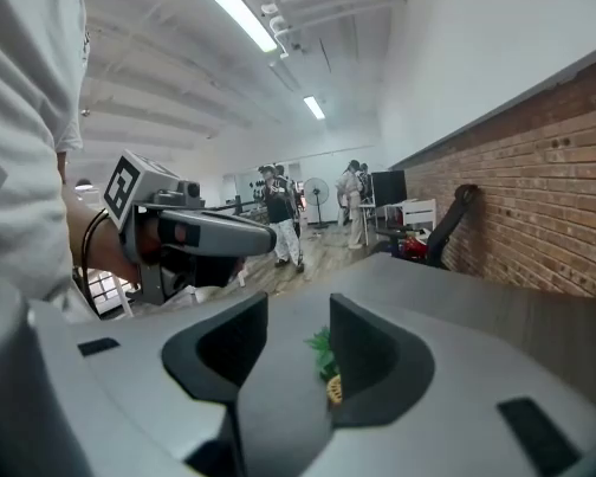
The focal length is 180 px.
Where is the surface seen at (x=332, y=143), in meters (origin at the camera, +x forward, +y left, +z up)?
(4.585, -1.016, 2.691)

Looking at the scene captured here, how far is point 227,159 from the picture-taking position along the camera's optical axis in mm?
5022

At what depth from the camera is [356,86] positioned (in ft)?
9.047

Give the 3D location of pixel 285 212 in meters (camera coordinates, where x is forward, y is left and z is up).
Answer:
(2.730, 0.193, 0.401)

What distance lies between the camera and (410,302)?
0.492m

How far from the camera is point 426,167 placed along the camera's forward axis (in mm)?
1953

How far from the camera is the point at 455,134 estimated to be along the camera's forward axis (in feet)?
3.180

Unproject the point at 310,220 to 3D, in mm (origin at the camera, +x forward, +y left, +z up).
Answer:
(5354, -378, 532)

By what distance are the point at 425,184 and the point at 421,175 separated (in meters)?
0.169

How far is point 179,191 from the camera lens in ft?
0.575

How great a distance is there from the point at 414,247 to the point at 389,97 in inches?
106.60

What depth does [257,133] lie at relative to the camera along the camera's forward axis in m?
4.859

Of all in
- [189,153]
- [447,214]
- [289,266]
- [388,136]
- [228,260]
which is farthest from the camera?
[189,153]

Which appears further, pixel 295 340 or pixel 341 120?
pixel 341 120

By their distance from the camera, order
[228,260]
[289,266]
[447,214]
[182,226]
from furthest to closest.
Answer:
[289,266], [447,214], [228,260], [182,226]

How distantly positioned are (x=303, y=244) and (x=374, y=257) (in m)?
2.988

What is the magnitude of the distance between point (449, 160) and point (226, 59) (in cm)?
347.7

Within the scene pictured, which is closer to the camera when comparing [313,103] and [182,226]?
[182,226]

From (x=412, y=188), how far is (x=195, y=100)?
4.884 m

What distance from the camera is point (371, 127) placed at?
4.107 metres

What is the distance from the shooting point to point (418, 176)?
2331 millimetres

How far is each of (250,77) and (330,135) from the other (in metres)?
2.767

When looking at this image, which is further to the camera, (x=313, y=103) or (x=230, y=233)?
(x=313, y=103)
